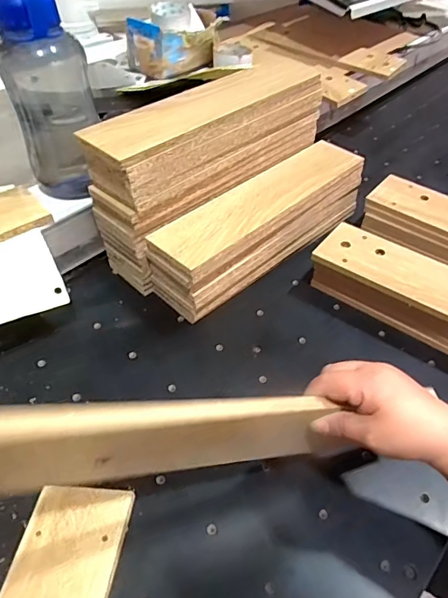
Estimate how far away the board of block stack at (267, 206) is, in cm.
66.9
